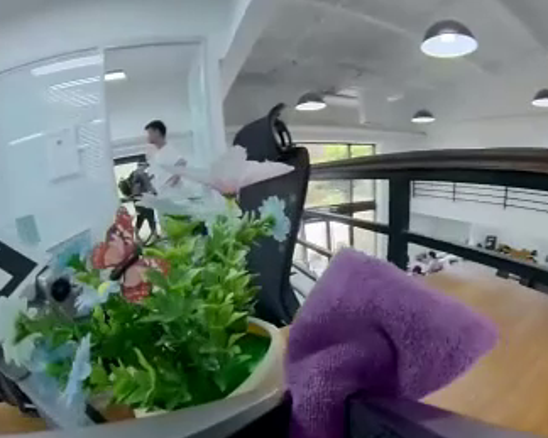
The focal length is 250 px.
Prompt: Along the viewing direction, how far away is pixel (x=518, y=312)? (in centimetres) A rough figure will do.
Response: 23 centimetres

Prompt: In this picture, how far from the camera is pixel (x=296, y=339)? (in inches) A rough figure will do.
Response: 4 inches

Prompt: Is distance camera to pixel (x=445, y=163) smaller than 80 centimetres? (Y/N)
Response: Y

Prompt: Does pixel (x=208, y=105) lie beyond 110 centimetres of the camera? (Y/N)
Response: Y

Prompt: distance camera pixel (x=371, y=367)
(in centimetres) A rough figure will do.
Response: 8 centimetres

